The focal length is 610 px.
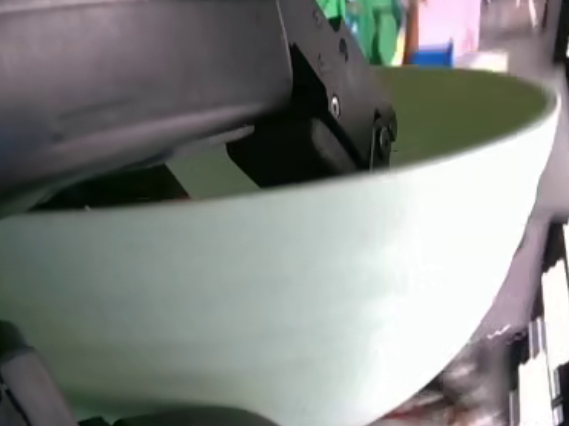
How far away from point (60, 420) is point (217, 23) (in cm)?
4.8

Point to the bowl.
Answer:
(312,287)

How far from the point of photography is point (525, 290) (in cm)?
496.4

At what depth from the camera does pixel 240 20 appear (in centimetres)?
6.8

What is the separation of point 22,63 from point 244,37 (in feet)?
0.083

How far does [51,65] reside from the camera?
0.173ft

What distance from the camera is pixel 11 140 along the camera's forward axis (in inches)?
2.03

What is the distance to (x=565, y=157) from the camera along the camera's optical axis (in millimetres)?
1430

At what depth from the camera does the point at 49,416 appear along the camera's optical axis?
6.8 centimetres

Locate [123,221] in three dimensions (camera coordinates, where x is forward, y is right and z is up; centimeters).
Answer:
(7.5, -2.0, -0.1)

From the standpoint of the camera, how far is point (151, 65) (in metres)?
0.059

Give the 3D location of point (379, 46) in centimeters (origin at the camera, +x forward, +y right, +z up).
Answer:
(121.7, 18.8, 32.5)

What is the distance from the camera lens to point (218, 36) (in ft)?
0.215
